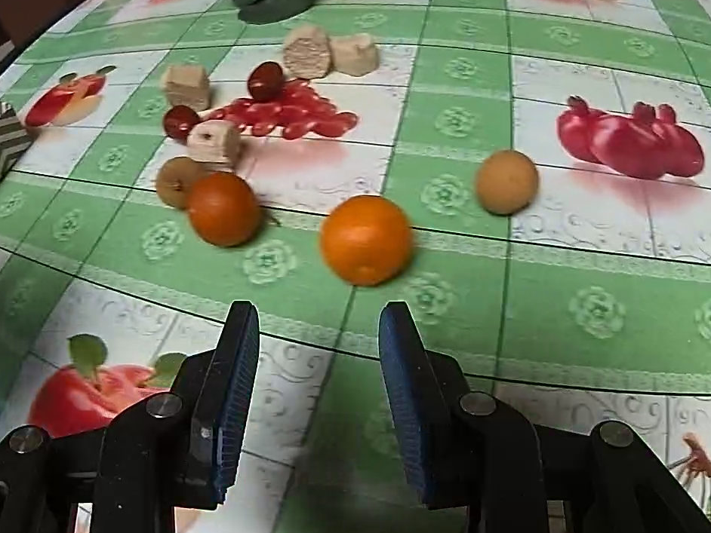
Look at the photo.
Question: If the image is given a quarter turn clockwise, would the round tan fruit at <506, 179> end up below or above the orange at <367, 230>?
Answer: below

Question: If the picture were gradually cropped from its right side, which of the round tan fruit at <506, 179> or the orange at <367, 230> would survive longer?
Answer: the orange

